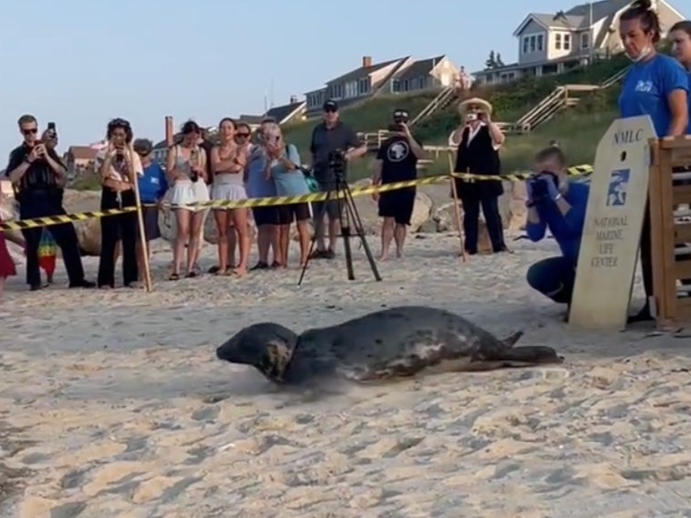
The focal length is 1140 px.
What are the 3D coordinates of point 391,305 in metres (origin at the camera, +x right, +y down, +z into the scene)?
(0.37, 0.37, 9.21)

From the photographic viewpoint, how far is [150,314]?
957 centimetres

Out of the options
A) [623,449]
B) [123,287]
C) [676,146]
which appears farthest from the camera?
[123,287]

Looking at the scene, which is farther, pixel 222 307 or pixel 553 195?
pixel 222 307

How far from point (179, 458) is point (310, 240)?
29.7ft

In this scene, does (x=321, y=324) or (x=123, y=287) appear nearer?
(x=321, y=324)

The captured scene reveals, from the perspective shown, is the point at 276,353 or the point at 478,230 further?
the point at 478,230

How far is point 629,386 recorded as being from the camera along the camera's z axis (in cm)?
549

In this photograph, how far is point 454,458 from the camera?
4.42 metres

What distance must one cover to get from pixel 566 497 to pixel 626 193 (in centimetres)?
380

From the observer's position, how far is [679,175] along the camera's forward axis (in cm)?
691

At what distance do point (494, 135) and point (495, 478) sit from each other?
30.2 ft

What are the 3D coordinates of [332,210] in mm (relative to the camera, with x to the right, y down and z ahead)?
(-158, -587, 13746)

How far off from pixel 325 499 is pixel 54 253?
9551 millimetres

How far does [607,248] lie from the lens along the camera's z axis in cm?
729

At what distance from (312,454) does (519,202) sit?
50.5 feet

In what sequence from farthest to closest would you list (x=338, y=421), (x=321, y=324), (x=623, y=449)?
(x=321, y=324) > (x=338, y=421) > (x=623, y=449)

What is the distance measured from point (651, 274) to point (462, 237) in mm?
6409

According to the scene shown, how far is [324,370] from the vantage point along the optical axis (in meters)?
5.86

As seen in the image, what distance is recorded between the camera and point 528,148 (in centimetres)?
3864

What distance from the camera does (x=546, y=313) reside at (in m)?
8.07

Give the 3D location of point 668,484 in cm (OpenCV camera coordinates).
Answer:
(108, 75, 381)

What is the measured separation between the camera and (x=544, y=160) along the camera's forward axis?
773cm
